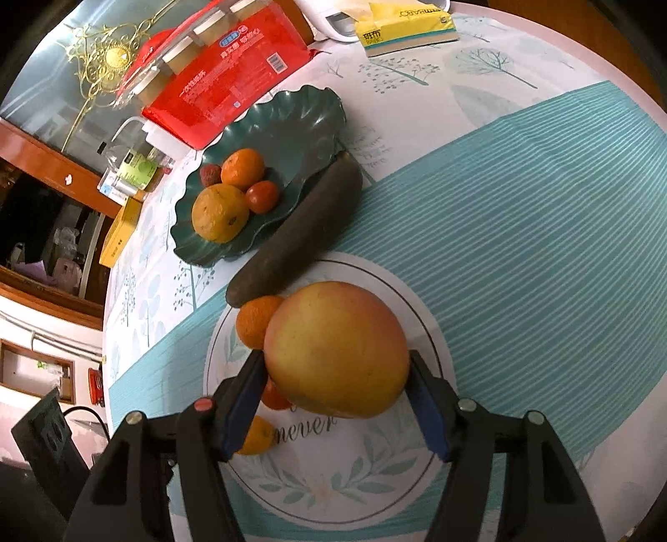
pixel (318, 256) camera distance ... 17.9 centimetres
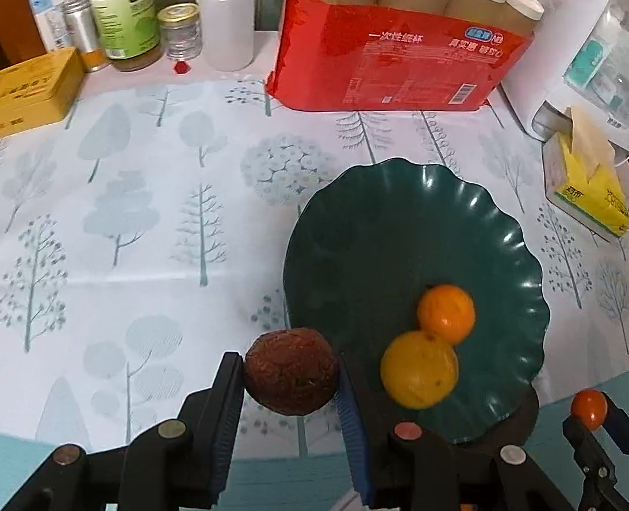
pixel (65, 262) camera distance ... 25.1 centimetres
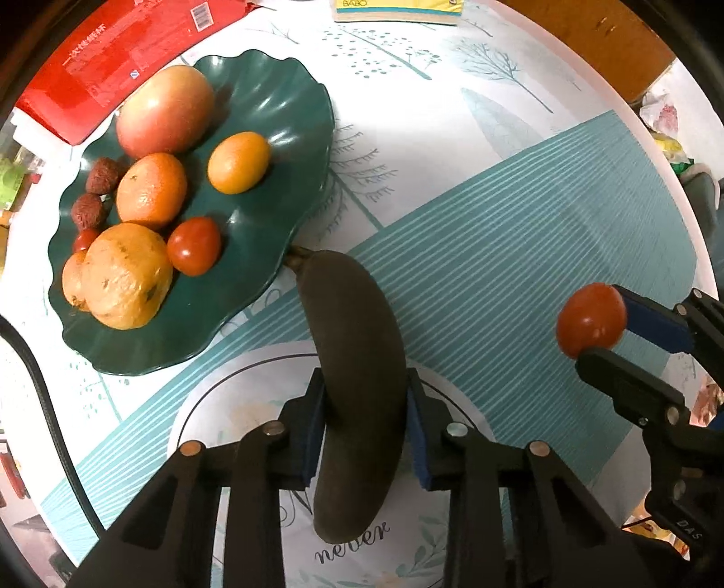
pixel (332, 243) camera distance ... 13.7 centimetres
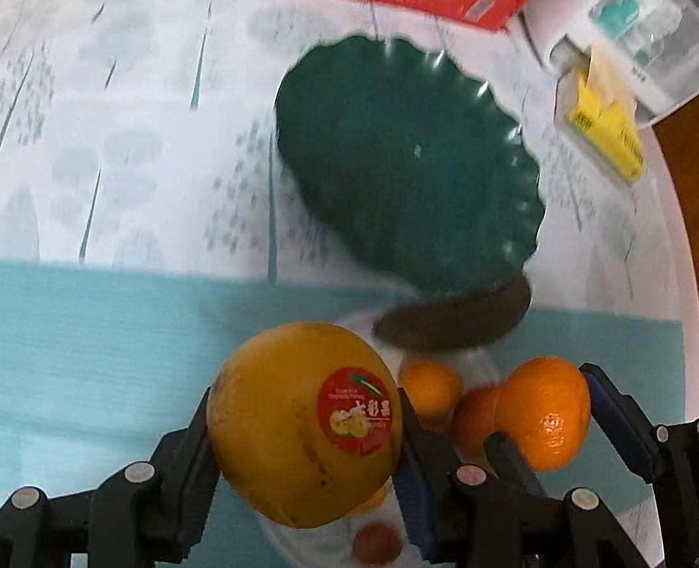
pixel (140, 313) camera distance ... 22.0 centimetres
